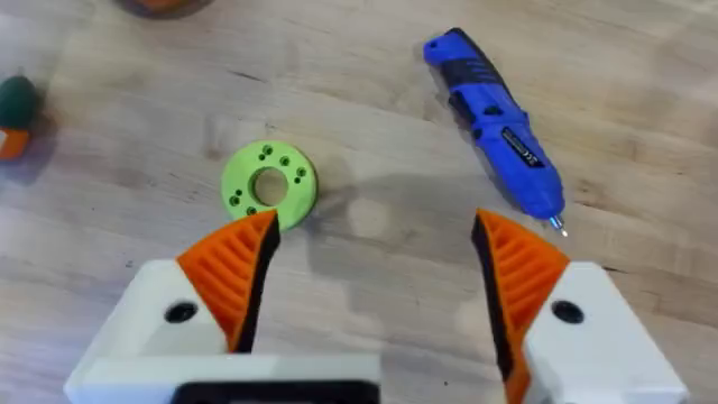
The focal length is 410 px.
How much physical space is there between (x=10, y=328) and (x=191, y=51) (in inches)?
12.83

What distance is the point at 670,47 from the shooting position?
43.4cm

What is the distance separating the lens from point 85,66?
0.408 metres

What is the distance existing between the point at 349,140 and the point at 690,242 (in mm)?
375

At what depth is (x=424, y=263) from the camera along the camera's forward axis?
420 mm

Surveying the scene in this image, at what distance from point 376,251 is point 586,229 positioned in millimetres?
220

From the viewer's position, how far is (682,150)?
17.05 inches

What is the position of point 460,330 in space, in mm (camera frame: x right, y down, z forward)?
(99, 138, 421)

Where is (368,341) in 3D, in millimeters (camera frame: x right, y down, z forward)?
(5, 148, 417)

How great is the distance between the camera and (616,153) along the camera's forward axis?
16.93 inches

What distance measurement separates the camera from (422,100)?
0.422m

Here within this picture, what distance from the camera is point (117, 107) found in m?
0.409

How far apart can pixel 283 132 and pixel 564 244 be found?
1.027 feet

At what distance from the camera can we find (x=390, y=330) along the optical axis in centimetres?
41.8

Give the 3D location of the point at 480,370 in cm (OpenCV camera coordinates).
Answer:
(12.0, 18.0, 42.2)

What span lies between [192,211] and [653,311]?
487 millimetres

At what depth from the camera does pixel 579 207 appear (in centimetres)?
42.8

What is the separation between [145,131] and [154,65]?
67mm
